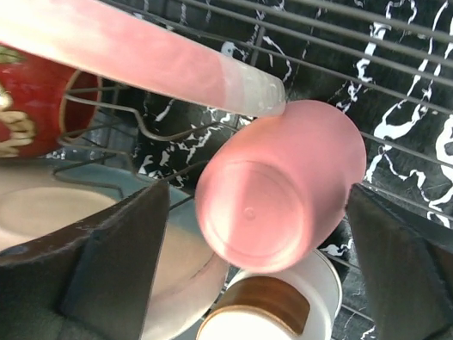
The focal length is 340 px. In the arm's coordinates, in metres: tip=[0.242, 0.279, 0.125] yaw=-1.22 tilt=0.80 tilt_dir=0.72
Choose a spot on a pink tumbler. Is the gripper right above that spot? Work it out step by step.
Pink tumbler: at (273, 189)
Going straight down, the gripper lands at: (254, 190)
Gap right in the picture ~ 0.014 m
Gap up in the picture ~ 0.007 m
Picture right, in the arm's axes = (cos(yaw), sin(yaw)) = (cos(-1.22), sin(-1.22)) = (0.344, -0.939)
Picture up, in the arm's axes = (-sin(yaw), cos(yaw)) = (0.939, 0.344)
Move = gap right * picture right + gap up * picture up = 0.014 * (0.344, -0.939) + 0.007 * (0.939, 0.344) = (0.011, -0.011) m
Goal = tip + move = (0.242, 0.279) + (0.011, -0.011) = (0.253, 0.268) m
Length of the move = sqrt(0.011**2 + (-0.011)**2) = 0.016 m
Lined up (within 0.02 m)? 0.016 < 0.02, so yes
